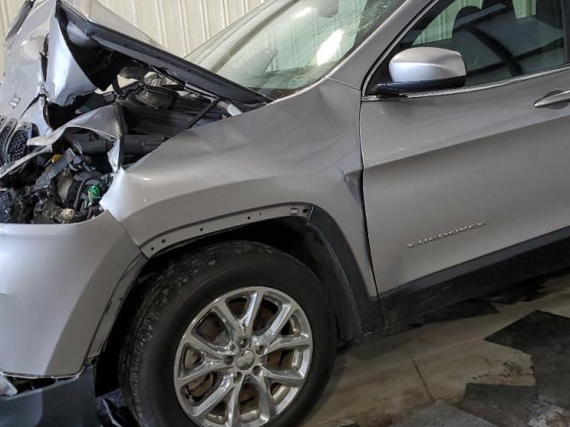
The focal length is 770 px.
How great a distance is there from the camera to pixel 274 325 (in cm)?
255

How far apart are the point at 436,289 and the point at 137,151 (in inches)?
46.7

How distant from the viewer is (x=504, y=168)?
111 inches

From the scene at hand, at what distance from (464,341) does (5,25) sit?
5134 mm

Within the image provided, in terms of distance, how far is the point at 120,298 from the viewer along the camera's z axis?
232 centimetres

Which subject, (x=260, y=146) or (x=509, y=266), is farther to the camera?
(x=509, y=266)

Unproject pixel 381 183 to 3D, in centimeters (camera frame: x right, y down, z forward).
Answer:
(33, -10, 262)

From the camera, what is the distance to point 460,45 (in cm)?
286

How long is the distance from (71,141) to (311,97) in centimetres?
79

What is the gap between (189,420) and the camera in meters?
2.47

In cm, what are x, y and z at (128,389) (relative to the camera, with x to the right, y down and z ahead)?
(-47, 54, 242)

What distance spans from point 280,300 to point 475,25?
130 cm

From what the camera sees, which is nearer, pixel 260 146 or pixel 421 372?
pixel 260 146

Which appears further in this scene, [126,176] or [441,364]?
[441,364]

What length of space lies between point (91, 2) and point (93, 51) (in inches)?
13.1

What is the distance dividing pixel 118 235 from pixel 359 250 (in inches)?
32.3

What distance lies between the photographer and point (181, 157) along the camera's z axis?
2378 millimetres

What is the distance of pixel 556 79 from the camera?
9.58ft

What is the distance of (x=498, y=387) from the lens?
2899mm

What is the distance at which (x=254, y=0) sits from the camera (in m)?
7.68

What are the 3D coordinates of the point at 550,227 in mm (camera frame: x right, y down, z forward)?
(1061, 56, 2993)
